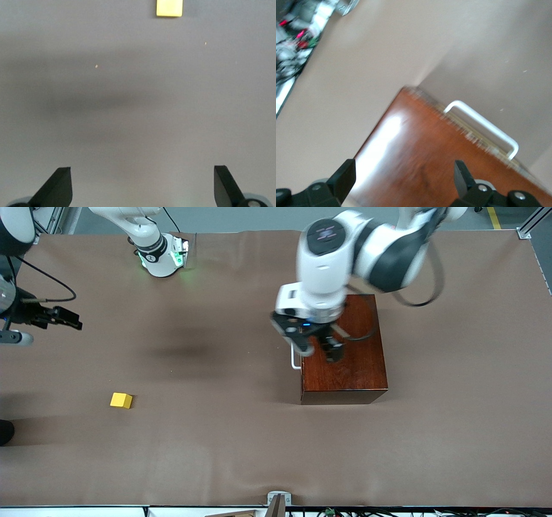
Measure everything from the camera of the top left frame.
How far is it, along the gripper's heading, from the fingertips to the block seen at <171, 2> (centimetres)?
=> 33.9 centimetres
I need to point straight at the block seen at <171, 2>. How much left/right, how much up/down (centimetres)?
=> Right: 3.8 centimetres, up: 17.9 centimetres
